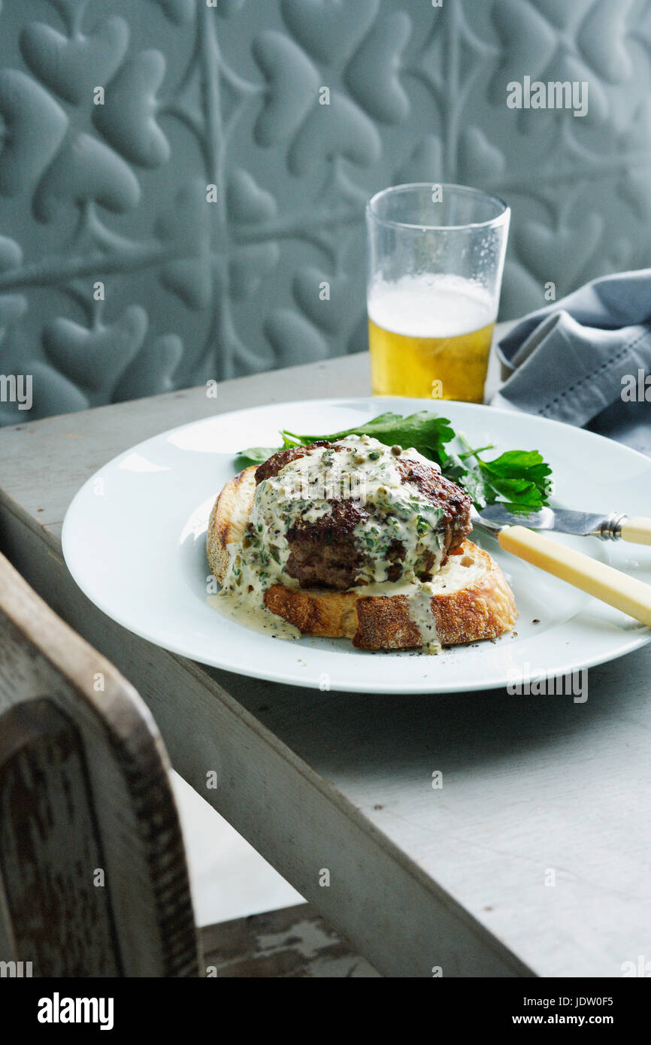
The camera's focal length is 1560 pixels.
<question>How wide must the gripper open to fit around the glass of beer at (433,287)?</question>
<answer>7.6 cm</answer>
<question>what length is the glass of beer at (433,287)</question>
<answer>12.4 cm</answer>
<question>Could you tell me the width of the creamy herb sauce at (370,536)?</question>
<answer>10.2 cm</answer>
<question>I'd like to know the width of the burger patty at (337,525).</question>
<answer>7.9 cm</answer>
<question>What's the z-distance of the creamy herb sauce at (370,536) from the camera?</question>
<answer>66.7 cm</answer>
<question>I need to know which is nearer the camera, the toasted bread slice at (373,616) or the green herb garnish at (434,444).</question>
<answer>the toasted bread slice</answer>
